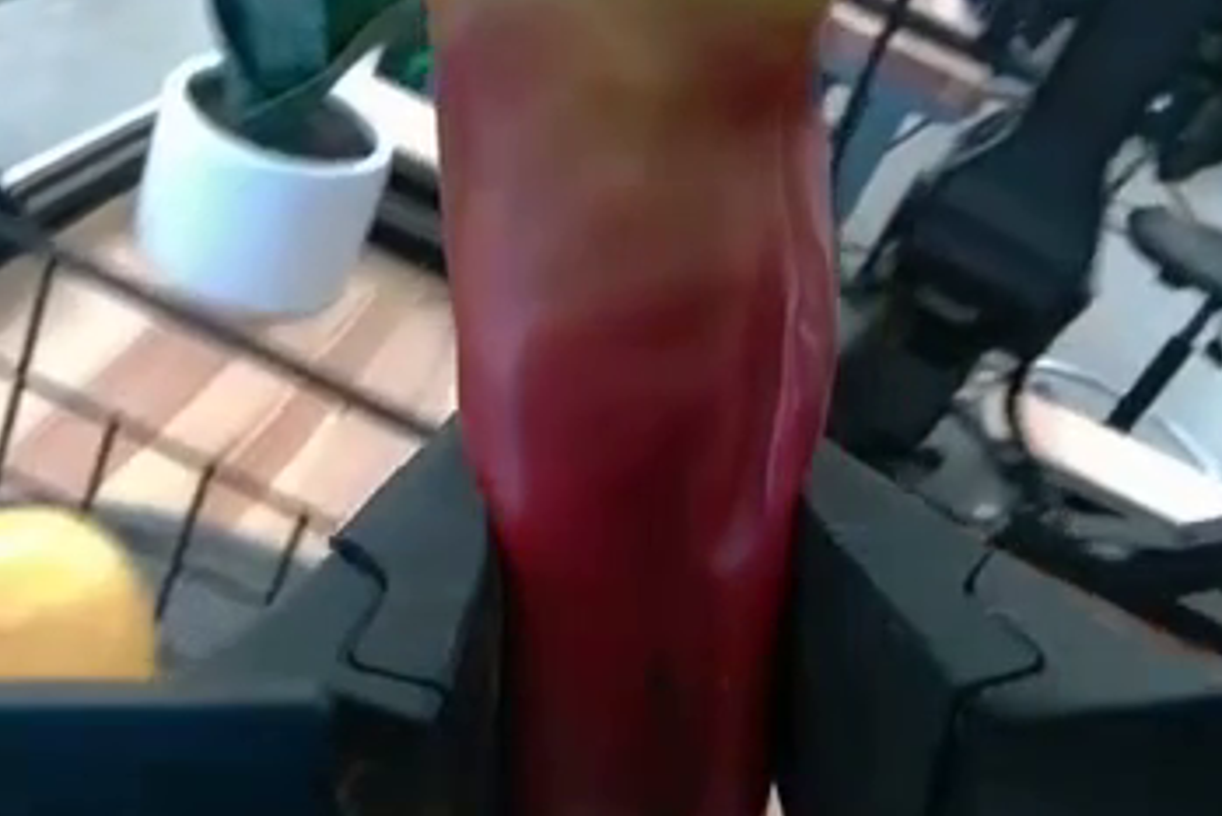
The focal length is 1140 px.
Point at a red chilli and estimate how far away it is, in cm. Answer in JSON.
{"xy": [621, 257], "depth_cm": 7.7}
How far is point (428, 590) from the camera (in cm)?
6.9
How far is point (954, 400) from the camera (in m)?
0.534
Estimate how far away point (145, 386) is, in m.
0.410
